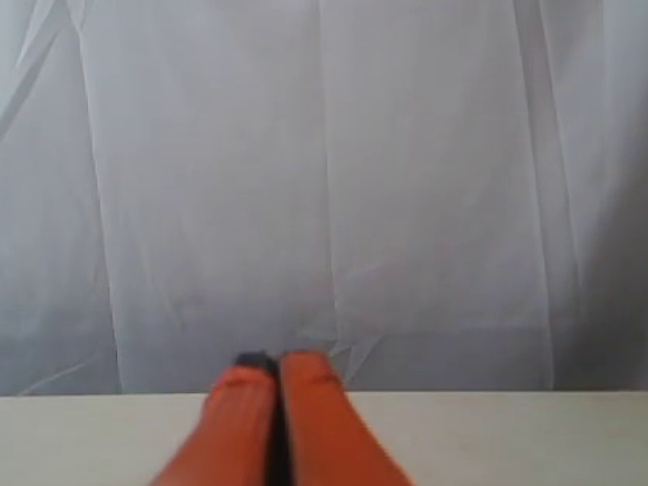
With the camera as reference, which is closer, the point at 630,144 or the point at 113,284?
the point at 630,144

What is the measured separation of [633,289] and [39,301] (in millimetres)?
625

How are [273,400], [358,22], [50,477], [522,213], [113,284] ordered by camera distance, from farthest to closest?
[113,284] → [522,213] → [358,22] → [50,477] → [273,400]

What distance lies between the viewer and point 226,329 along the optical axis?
82.7 centimetres

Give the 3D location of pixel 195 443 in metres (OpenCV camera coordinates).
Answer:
(-0.015, 0.023, 0.088)

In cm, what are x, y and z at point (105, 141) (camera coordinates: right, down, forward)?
(-22.6, -10.6, 77.5)

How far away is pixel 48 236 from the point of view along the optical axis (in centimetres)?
81.1

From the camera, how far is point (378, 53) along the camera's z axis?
0.729 metres

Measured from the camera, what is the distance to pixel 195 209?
0.790 m

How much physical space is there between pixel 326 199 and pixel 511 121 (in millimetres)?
196

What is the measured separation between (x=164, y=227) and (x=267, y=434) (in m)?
0.724

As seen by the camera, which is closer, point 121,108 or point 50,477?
point 50,477

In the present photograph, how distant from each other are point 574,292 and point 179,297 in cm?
41.0

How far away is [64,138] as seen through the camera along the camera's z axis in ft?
2.549

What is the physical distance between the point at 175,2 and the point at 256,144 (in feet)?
0.523

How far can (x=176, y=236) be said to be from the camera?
800mm

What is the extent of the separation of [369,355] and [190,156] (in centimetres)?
28.4

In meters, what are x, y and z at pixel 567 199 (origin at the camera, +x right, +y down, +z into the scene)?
(0.238, -0.043, 0.762)

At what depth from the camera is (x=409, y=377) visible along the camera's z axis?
82.8cm

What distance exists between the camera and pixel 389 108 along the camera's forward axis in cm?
74.5

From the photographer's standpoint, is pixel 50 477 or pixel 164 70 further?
pixel 164 70

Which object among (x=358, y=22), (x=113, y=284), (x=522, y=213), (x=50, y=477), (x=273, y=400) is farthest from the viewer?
(x=113, y=284)

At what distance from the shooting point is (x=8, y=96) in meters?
0.767
